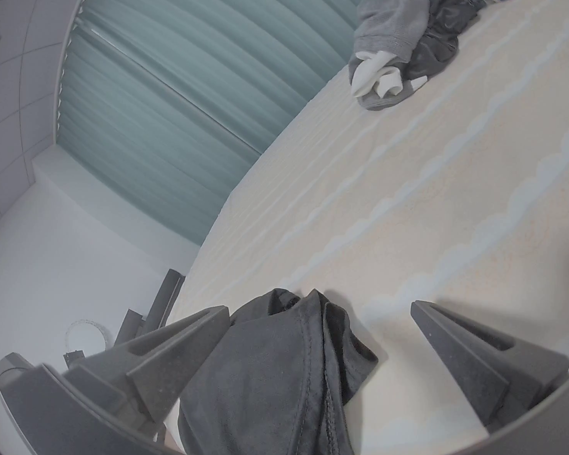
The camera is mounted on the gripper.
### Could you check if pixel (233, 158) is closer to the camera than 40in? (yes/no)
no

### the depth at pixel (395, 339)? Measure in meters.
0.099m

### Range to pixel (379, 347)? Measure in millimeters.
105mm

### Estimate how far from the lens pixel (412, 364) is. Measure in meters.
0.082m

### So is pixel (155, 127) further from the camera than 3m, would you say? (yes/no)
no

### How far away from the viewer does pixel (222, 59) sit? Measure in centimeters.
114.0cm

